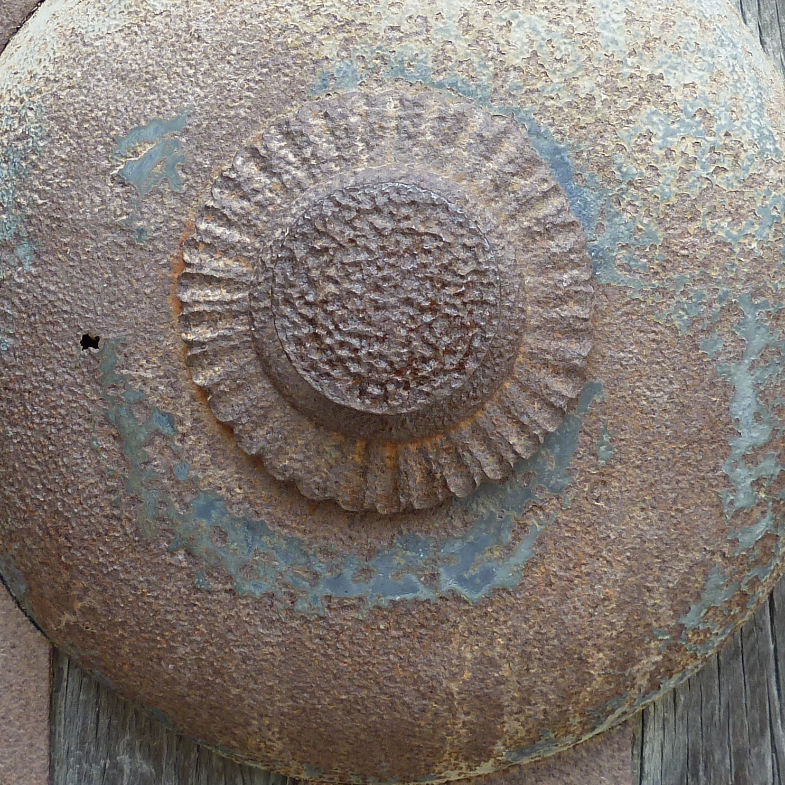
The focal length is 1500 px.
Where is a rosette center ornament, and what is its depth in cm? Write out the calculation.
Position in the image: (388, 298)
Endpoints: (367, 95), (405, 510)
Size in the image = sqrt((405 - 367)^2 + (510 - 95)^2) = 417 px
Real size ≈ 11.0 cm
Distance from the camera = focal length * real size / size in the image = 1500 * 11.0 / 417 = 39.6 cm
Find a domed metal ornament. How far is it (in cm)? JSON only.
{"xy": [390, 315], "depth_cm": 39.0}
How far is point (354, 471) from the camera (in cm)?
39.7
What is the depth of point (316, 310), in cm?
39.2
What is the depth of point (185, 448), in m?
0.40
